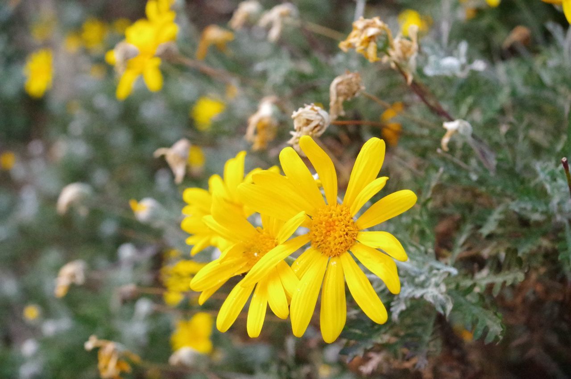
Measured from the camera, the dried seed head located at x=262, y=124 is twenty-three centimetres away.
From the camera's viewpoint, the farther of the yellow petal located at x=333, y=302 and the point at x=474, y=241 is the point at x=474, y=241.
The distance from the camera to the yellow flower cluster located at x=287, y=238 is sixteen centimetres.
